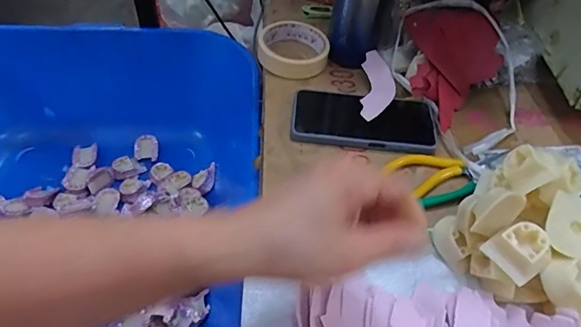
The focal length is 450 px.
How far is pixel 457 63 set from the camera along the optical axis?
1.802 feet

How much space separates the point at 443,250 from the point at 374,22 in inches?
11.41

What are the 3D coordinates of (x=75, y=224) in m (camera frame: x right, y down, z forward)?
(-0.127, 0.036, 0.265)

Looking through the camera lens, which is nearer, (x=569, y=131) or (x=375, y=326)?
(x=375, y=326)

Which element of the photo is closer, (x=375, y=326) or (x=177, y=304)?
(x=375, y=326)

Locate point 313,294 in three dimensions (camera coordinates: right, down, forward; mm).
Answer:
(18, 103, 351)

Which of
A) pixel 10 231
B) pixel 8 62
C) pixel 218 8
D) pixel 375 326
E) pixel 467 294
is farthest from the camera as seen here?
pixel 218 8

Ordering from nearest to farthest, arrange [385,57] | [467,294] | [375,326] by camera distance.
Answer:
[375,326]
[467,294]
[385,57]

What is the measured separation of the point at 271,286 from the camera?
1.242 feet

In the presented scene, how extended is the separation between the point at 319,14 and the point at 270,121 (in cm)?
23.5

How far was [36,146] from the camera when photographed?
2.545 ft

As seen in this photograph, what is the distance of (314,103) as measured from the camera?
0.650 m

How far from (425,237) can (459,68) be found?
335 millimetres

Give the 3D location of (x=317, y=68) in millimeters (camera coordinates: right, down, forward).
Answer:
(34, -121, 569)

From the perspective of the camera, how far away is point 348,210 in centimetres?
25.7

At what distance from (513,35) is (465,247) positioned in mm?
314

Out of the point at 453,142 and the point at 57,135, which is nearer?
the point at 453,142

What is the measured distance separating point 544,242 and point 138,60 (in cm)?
64.5

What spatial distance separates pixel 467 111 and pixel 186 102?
456 mm

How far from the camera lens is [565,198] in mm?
371

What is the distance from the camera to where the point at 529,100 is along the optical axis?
0.559 m

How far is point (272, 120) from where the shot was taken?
20.38 inches

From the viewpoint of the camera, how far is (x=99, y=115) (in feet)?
2.566
